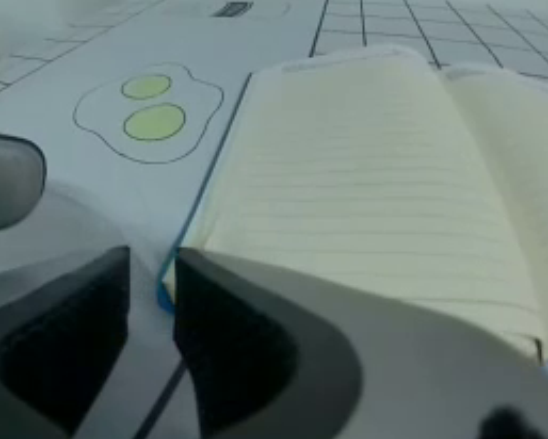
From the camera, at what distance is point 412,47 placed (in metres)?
0.303

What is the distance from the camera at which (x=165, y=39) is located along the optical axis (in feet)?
1.069

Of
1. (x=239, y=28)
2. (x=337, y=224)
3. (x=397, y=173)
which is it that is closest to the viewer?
(x=337, y=224)

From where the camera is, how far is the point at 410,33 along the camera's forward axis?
13.15 inches

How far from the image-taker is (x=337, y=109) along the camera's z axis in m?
0.227

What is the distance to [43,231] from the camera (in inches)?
5.61

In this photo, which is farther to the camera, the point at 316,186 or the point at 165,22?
the point at 165,22

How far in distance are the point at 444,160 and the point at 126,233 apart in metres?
0.179

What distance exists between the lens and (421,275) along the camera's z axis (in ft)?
0.485

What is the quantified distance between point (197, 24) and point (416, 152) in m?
0.319

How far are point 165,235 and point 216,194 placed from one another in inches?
1.38

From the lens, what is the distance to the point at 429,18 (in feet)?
1.211

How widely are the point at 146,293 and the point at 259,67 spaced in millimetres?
220

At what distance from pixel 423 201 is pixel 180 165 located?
132mm

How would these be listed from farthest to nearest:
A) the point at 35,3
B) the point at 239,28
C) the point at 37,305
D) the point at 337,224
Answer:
the point at 35,3, the point at 239,28, the point at 337,224, the point at 37,305

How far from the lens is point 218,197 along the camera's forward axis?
0.170 meters

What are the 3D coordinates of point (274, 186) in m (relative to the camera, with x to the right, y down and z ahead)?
(0.000, -0.017, 0.177)

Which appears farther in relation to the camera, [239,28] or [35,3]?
[35,3]

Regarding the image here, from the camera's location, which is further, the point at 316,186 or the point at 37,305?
the point at 316,186

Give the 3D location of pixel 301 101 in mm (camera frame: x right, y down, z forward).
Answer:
(23, -83, 233)

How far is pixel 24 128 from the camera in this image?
7.68 inches

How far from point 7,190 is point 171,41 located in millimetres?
322

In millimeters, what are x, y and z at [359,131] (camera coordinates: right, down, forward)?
(56, -53, 212)
